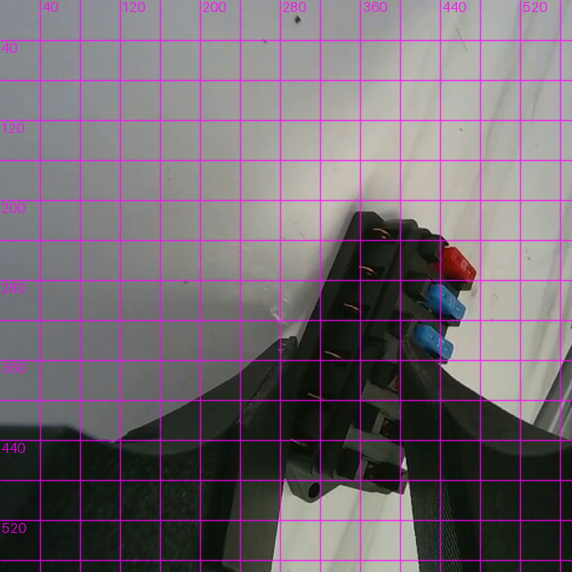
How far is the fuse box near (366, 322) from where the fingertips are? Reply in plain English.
The gap is 1.6 centimetres.
